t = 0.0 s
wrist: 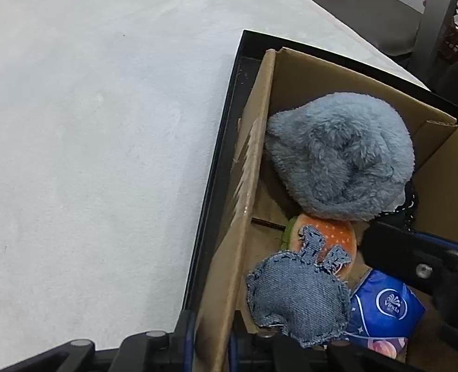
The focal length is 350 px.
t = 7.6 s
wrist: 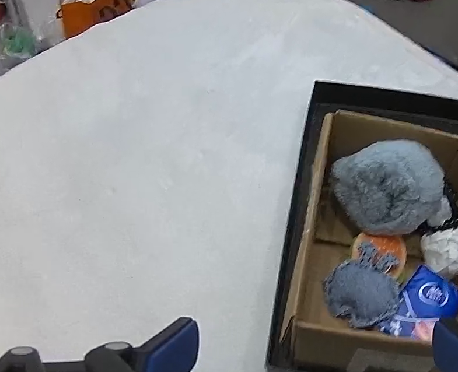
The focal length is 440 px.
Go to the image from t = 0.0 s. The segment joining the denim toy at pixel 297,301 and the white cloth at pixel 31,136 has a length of 239 mm.
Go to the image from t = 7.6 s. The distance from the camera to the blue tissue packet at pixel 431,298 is 305 mm.
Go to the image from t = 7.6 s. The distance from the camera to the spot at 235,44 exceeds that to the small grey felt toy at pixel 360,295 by 304 mm.
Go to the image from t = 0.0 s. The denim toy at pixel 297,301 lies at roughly 175 mm from the camera.
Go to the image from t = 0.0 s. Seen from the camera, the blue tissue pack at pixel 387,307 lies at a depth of 183 mm.
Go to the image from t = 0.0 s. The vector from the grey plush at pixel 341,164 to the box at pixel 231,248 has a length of 90 mm.
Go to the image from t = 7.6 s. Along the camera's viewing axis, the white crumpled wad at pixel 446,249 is 323 mm out.
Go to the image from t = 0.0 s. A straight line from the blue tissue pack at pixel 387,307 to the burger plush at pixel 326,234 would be 60 mm long.
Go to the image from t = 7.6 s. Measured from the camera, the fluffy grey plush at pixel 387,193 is 322 mm away.
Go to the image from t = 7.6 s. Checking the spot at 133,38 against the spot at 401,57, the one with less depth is the spot at 401,57.
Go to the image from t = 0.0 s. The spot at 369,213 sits 192 mm from the camera.
